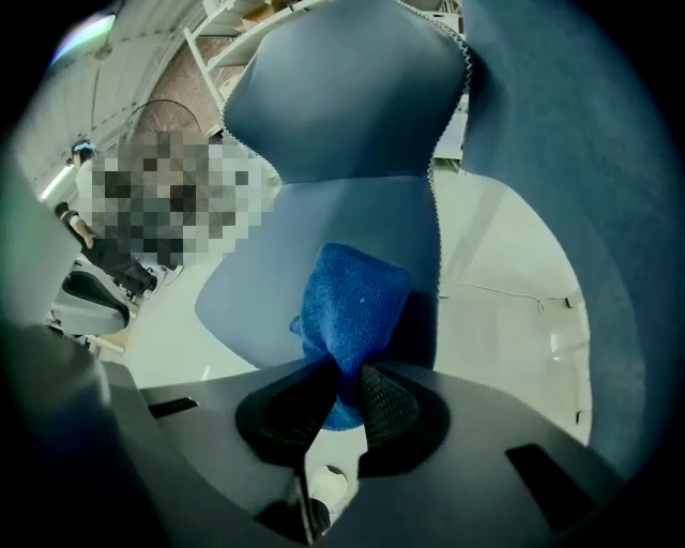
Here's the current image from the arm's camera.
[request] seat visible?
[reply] Yes
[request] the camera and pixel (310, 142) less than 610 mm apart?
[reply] Yes
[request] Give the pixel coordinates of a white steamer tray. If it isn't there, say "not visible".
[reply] not visible
